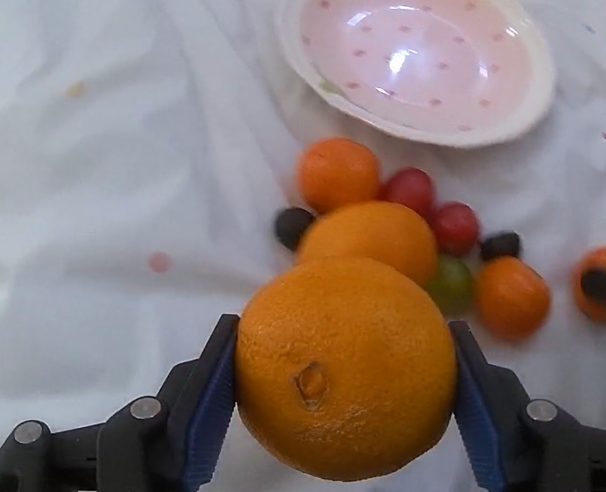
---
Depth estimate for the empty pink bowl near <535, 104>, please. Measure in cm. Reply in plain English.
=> I'd estimate 23.5 cm.
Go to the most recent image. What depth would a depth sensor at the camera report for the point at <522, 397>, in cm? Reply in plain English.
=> About 7.8 cm.
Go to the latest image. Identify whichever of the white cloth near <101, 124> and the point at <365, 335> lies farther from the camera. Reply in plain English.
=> That's the white cloth near <101, 124>.
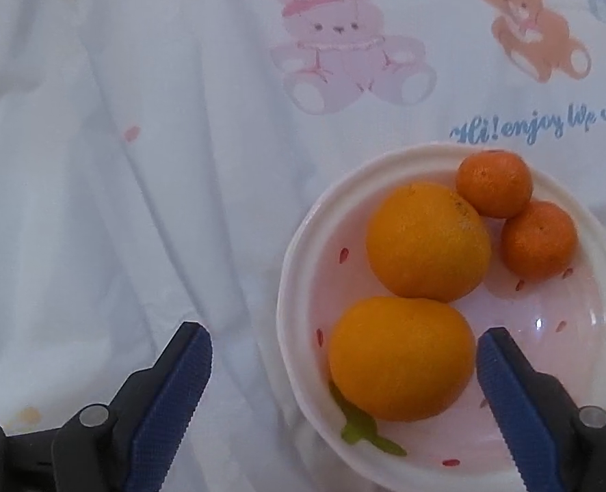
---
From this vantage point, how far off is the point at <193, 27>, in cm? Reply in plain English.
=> Roughly 26.8 cm.
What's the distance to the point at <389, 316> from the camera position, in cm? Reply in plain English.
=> About 16.8 cm from the camera.
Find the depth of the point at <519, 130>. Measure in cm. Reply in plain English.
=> It's 25.4 cm away.
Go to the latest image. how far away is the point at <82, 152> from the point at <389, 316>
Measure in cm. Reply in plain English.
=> Roughly 19.6 cm in a straight line.
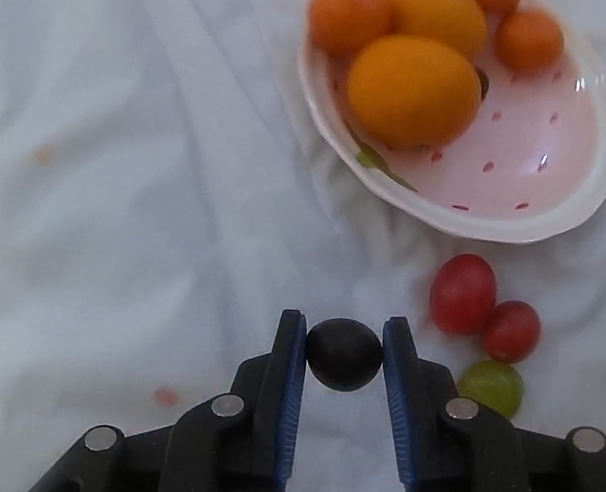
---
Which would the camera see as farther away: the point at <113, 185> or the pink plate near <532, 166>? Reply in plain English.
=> The pink plate near <532, 166>.
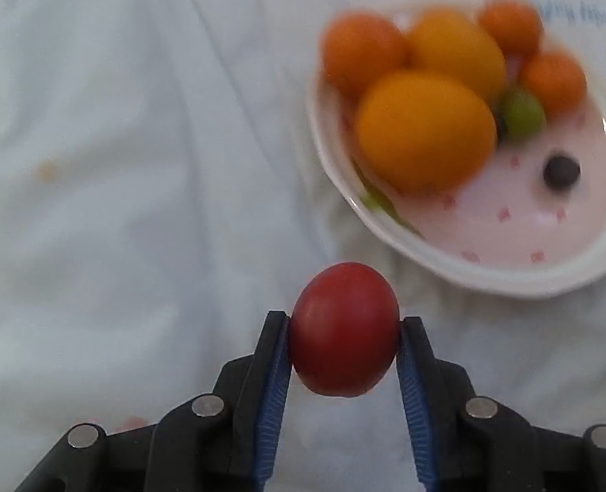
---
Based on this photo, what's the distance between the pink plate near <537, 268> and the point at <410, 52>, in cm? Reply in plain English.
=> Just about 12.5 cm.
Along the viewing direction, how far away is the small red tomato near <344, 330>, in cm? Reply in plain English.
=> 10.9 cm from the camera.
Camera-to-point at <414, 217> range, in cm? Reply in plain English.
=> It's 19.7 cm away.
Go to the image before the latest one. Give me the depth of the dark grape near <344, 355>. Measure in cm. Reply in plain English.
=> Looks like 11.7 cm.
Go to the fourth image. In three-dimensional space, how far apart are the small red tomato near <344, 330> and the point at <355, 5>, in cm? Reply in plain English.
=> Just about 22.9 cm.
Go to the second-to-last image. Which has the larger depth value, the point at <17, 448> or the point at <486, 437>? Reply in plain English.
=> I'd go with the point at <17, 448>.
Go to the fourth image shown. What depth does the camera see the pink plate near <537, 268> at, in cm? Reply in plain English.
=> Its depth is about 17.7 cm.
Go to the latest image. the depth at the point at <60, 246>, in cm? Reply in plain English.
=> Close to 16.8 cm.
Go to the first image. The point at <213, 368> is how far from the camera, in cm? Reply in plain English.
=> Estimated at 9.4 cm.
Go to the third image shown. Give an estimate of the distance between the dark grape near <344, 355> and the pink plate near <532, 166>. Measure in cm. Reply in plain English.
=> About 17.6 cm.
